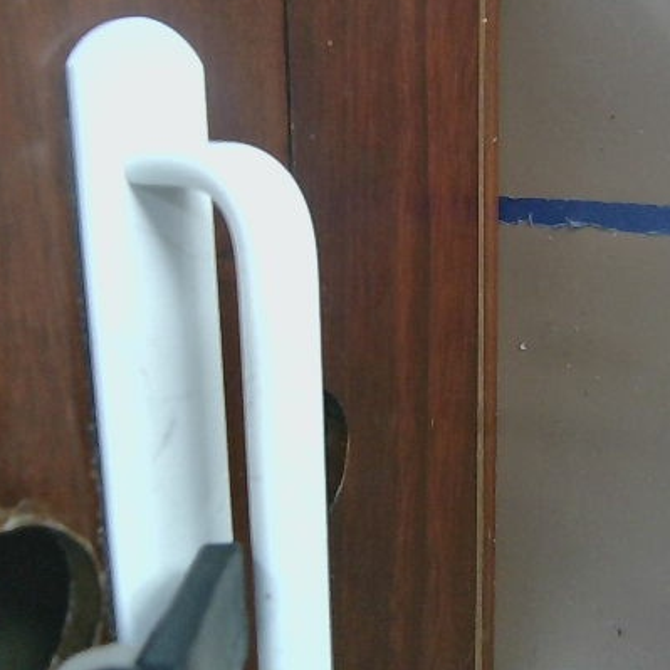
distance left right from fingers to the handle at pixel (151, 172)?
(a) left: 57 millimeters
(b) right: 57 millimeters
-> (a) left: 57 millimeters
